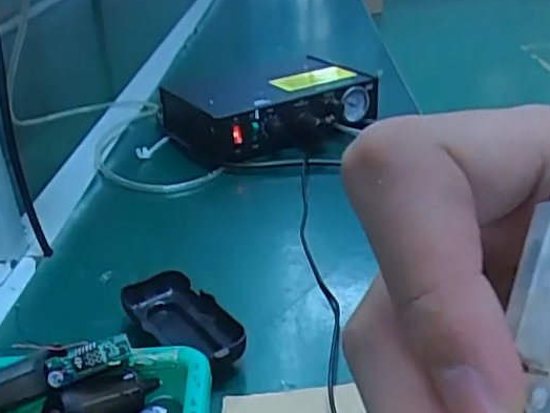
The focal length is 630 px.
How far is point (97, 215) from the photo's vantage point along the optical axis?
2.134ft

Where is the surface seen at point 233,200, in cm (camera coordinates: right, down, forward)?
(-4.6, -0.7, 69.7)

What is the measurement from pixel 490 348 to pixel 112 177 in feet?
2.140

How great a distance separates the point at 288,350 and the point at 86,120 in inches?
25.30

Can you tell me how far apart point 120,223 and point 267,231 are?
0.157 metres

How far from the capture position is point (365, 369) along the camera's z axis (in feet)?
0.363

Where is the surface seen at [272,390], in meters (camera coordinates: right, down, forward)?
(-0.002, 0.120, 0.409)

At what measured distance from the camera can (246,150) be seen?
2.424 ft

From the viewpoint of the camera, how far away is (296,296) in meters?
0.494

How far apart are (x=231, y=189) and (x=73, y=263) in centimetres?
20.4

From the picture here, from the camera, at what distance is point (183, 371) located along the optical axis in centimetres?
34.9

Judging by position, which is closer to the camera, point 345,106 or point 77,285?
point 77,285

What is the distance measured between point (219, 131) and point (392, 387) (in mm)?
641

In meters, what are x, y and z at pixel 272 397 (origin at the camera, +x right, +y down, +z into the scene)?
(-0.002, 0.122, 0.400)

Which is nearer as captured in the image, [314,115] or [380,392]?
[380,392]

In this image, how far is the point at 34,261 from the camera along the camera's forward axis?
1.861 ft

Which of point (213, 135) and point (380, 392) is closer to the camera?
point (380, 392)

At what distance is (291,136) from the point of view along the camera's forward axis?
29.49 inches

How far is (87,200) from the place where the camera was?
680 millimetres

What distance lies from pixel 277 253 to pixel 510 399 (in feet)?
1.548

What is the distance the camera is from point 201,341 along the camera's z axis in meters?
0.455

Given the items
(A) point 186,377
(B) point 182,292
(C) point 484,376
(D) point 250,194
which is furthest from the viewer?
(D) point 250,194

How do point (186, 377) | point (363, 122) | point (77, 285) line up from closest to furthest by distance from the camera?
point (186, 377)
point (77, 285)
point (363, 122)
